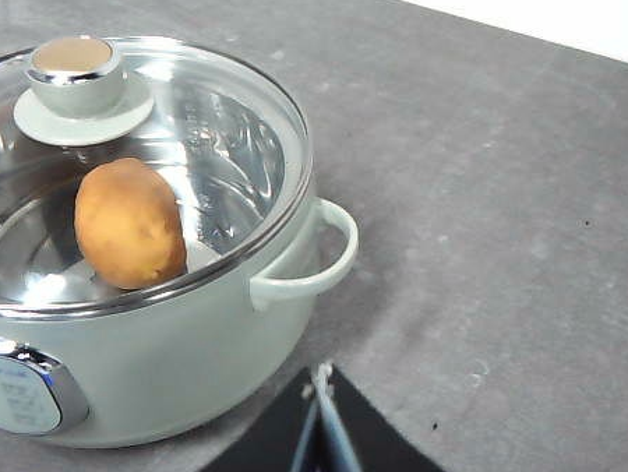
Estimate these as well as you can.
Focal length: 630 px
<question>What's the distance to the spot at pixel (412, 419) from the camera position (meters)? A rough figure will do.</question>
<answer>0.39 meters</answer>
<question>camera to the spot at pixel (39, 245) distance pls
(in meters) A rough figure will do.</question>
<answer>0.44 meters</answer>
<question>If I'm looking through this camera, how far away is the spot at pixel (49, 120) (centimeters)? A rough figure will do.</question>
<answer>33 centimeters</answer>
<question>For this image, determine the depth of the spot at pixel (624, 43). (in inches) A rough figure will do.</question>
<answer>28 inches</answer>
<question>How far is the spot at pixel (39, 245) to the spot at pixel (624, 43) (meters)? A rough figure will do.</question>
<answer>0.63 meters</answer>
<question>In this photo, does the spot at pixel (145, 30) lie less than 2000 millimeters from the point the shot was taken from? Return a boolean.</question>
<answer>true</answer>
